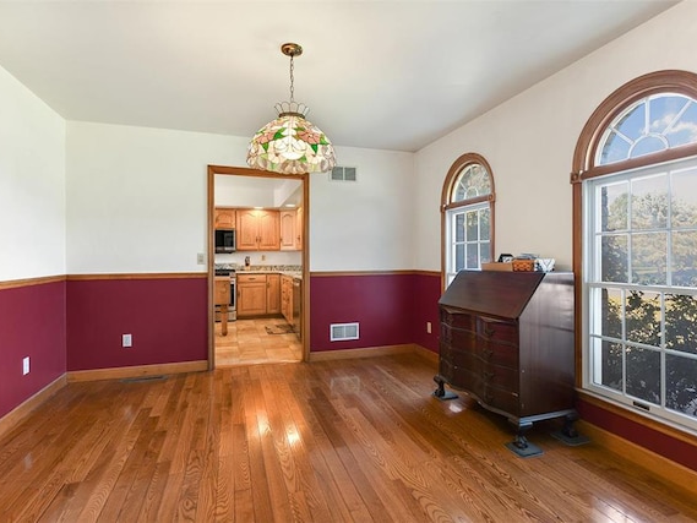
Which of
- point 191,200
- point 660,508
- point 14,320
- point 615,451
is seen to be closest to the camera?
point 660,508

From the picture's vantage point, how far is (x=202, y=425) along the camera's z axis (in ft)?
8.77

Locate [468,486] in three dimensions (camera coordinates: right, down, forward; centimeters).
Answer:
(64, 119, 195)

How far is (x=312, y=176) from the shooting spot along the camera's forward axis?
432 cm

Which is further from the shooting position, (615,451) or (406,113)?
(406,113)

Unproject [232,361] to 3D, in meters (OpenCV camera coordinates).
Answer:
(-1.34, 1.16, 4.29)

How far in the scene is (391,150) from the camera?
181 inches

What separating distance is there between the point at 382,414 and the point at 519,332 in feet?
3.97

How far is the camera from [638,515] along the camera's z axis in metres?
1.70

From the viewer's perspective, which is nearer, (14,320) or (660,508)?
(660,508)

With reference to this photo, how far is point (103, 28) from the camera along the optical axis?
7.06 ft

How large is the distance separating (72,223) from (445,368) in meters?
3.75

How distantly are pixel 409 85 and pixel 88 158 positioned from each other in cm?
315

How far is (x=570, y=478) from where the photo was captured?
2.00 metres

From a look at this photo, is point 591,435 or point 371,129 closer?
point 591,435

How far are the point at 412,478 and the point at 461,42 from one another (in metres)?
2.58

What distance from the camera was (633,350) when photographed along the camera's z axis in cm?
224

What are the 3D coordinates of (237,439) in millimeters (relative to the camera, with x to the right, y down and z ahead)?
(-739, 1180, 2465)

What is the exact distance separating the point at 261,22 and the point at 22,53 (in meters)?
1.64

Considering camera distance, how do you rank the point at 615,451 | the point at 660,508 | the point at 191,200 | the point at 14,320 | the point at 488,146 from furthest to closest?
1. the point at 191,200
2. the point at 488,146
3. the point at 14,320
4. the point at 615,451
5. the point at 660,508

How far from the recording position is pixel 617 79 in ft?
7.36

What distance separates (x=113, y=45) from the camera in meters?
2.32

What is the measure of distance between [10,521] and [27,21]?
258 cm
